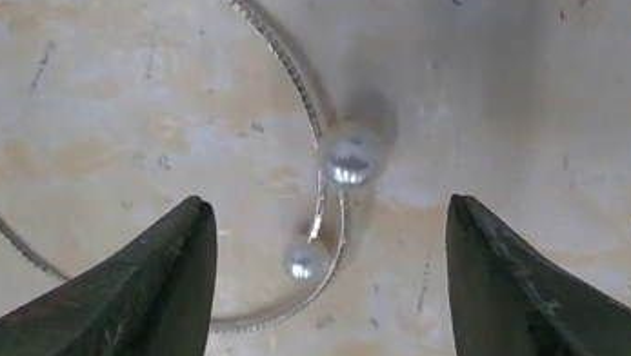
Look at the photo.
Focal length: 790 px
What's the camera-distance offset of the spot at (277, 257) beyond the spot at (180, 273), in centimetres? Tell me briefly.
Around 9.0 centimeters, I think.
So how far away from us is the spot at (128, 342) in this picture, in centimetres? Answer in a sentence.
The depth is 8.9 centimeters.
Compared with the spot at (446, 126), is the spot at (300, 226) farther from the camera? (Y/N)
Y
